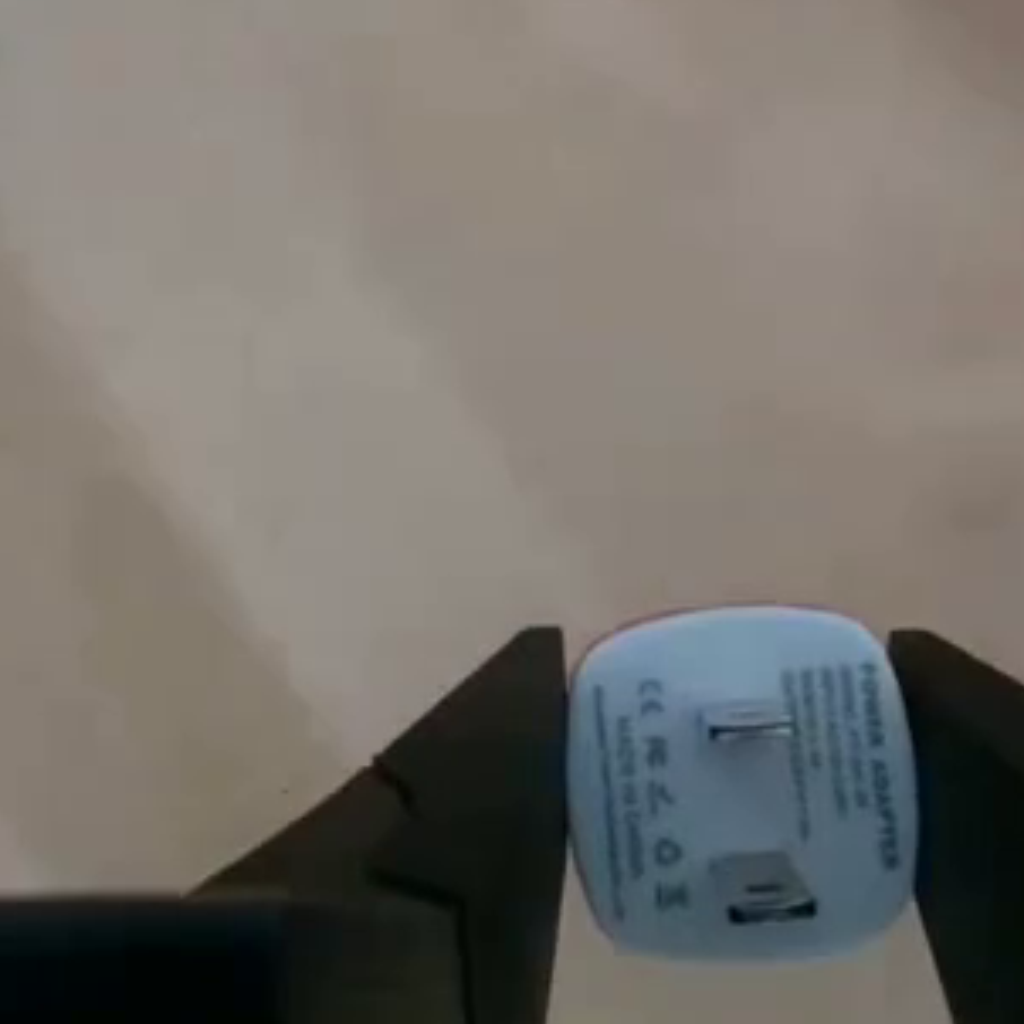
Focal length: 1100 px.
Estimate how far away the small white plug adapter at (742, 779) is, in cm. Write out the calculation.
Physical span ≈ 2.9 cm
Edges: (736, 607), (750, 956)
Apparent span = √((750 - 736)² + (956 - 607)²) = 349 px
Depth = focal length × physical span / apparent span = 1100 × 2.9 / 349 = 9.1 cm
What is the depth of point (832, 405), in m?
0.17
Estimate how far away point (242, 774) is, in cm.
16.2
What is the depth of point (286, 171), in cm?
17.9
